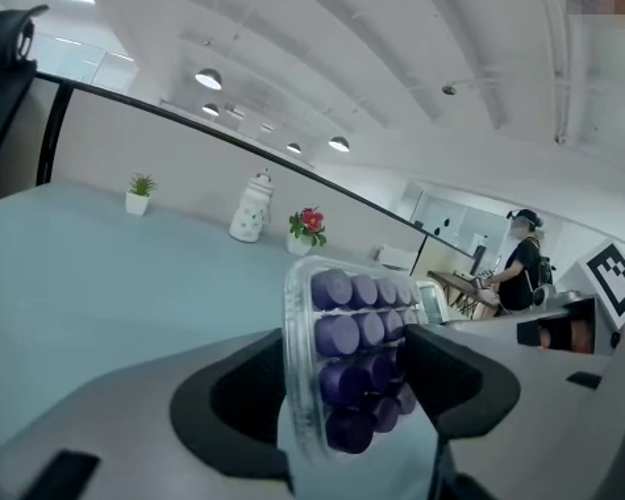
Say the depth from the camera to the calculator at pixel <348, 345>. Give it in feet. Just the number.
0.3
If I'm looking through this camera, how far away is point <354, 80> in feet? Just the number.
10.4
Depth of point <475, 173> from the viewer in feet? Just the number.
8.8
